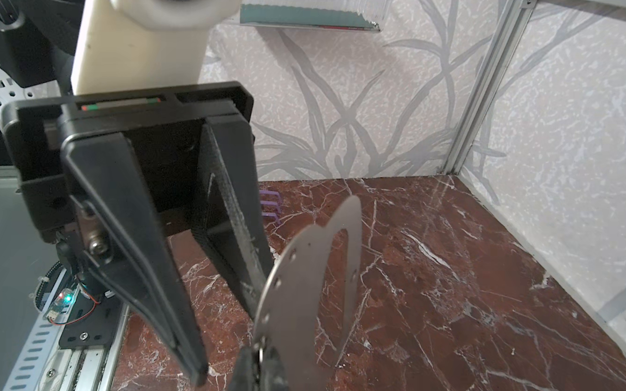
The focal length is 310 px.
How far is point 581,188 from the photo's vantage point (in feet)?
2.07

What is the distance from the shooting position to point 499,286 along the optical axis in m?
0.60

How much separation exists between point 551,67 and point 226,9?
0.74m

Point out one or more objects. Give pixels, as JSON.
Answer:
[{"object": "keyring", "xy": [302, 309]}]

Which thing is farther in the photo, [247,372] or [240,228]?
[240,228]

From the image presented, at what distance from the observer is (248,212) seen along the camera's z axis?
0.12 m

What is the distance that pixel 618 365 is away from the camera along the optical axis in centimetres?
52.8

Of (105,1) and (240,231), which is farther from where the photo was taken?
(240,231)

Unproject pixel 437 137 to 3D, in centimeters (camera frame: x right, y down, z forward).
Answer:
(29.7, -13.7, 85.1)

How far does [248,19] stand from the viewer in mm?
497

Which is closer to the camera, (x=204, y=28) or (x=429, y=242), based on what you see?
(x=204, y=28)

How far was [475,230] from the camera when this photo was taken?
70.2 cm

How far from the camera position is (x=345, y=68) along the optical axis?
692 mm

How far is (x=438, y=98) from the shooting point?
78.7 centimetres

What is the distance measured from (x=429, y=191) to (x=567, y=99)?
10.73 inches

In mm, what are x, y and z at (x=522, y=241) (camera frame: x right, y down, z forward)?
(389, 80, 697)

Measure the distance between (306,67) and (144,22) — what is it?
0.63 m

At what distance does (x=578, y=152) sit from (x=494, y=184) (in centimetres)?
17.6
